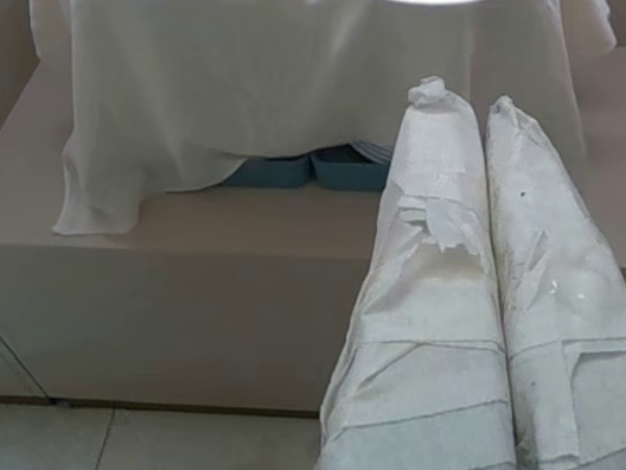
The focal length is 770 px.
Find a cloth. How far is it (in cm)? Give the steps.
Pixel: (222, 71)
Edge pixels: (70, 68), (608, 9)
Apparent size = √((608 - 70)² + (68 - 9)²) = 541 px
Physical size ≈ 51.5 cm
Distance = focal length × physical size / apparent size = 770 × 51.5 / 541 = 73.3 cm
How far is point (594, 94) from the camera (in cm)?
93.4
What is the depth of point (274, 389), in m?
1.021
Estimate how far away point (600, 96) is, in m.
0.930
